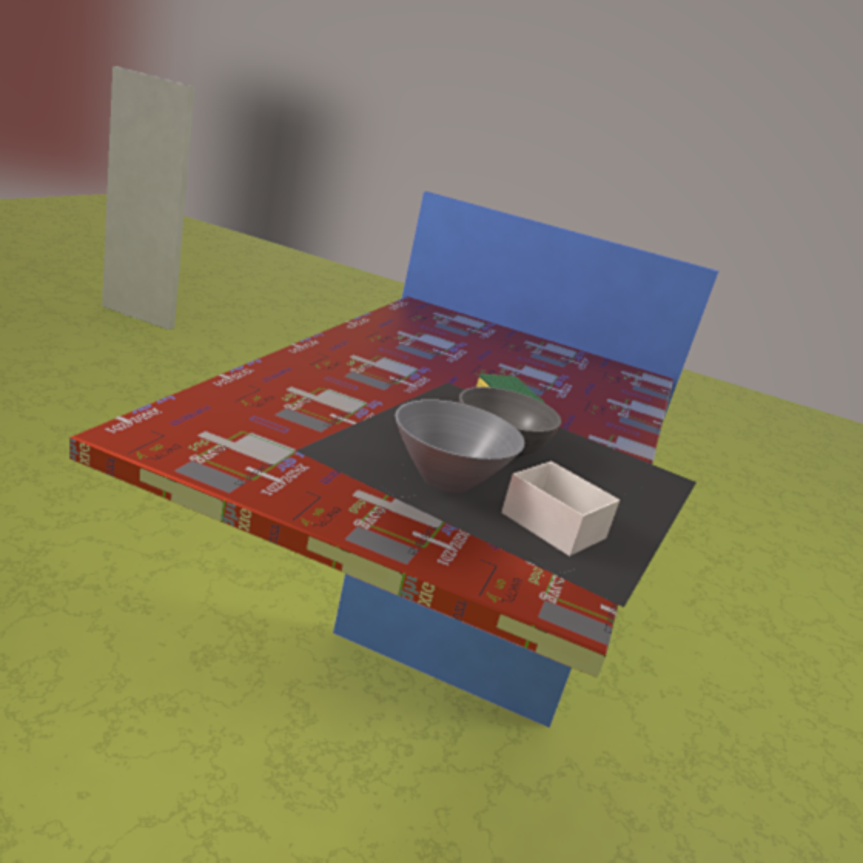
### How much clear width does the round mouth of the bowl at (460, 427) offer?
14 centimetres

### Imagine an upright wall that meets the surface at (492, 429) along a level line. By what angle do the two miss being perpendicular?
61°

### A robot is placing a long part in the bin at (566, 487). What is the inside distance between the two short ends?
9 centimetres

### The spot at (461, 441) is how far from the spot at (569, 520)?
19 centimetres

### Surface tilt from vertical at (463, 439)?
35°

